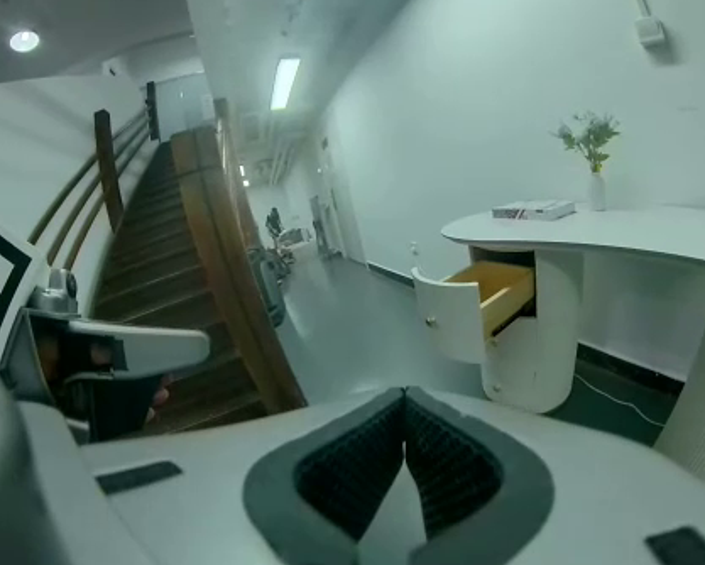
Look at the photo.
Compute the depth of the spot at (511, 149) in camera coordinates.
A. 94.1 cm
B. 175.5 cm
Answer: A
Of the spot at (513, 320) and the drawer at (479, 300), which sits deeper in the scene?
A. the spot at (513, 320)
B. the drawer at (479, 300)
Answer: A
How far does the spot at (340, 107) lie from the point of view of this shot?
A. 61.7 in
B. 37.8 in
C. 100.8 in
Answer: C
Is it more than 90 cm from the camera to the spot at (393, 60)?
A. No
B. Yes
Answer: B
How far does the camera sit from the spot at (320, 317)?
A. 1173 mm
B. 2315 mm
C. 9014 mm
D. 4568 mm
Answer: B
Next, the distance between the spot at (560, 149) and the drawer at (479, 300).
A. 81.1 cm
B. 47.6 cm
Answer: A
